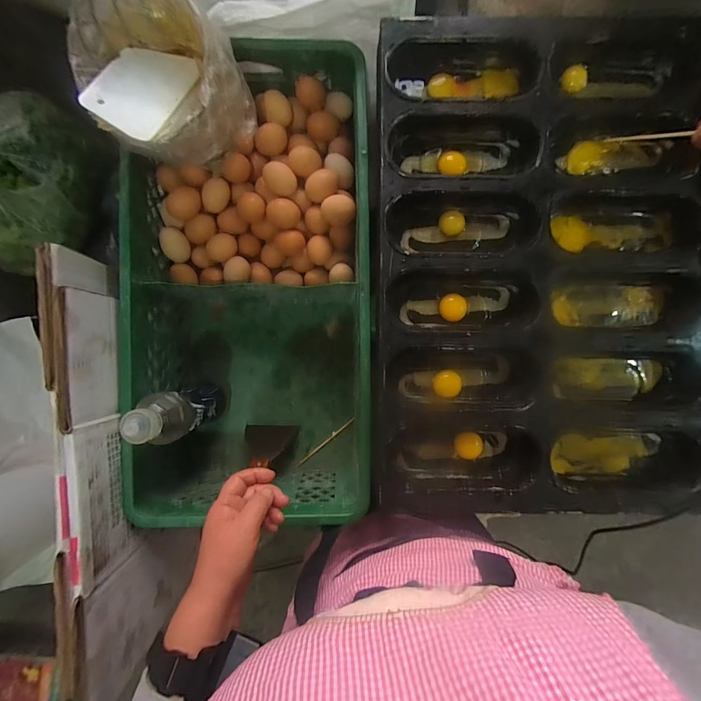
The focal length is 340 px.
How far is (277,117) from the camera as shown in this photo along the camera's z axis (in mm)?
502

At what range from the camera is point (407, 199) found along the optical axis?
44.7 centimetres

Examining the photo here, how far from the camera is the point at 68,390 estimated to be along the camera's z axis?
0.383 m

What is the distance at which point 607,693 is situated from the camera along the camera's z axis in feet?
0.519

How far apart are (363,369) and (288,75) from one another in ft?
1.466

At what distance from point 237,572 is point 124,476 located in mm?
237

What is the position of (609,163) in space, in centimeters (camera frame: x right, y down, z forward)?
(34.1, -24.6, 45.1)

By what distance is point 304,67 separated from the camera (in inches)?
19.35

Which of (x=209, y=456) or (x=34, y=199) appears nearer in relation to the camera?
(x=209, y=456)

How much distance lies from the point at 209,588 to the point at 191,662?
0.167 feet

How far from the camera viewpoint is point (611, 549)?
3.831 ft

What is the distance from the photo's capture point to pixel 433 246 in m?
0.457

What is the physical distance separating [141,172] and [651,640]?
0.690 meters

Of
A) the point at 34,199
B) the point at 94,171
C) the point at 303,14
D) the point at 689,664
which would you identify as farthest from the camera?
the point at 94,171

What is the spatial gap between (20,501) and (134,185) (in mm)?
957

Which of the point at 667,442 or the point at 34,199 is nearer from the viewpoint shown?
the point at 667,442

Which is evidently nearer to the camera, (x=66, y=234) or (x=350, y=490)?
(x=350, y=490)

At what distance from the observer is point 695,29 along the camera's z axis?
409 millimetres

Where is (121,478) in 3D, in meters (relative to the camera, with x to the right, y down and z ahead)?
(-0.297, 0.167, 0.444)

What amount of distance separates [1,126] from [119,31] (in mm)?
813

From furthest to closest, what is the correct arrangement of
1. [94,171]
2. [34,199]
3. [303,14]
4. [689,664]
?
[94,171], [34,199], [303,14], [689,664]

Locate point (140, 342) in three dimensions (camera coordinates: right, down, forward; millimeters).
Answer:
(-297, -12, 484)

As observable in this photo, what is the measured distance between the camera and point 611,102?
417 mm
